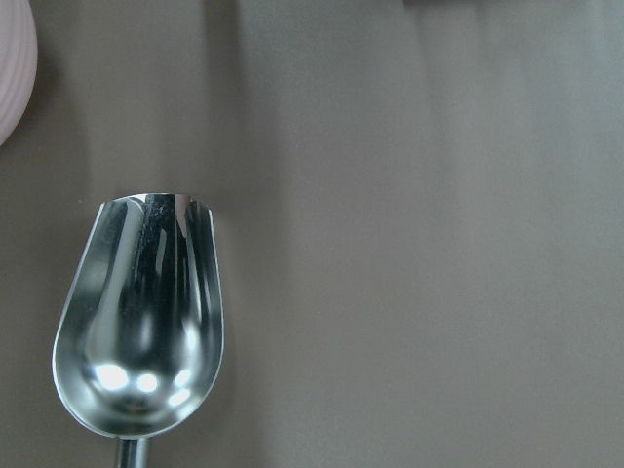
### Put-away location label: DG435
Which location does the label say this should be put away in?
Location DG435

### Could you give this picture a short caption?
Shiny scoop on a plain grey surface

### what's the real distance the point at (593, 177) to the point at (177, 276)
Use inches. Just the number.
11.2

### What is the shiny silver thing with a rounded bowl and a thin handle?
It is a metal scoop.

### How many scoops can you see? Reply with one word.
One

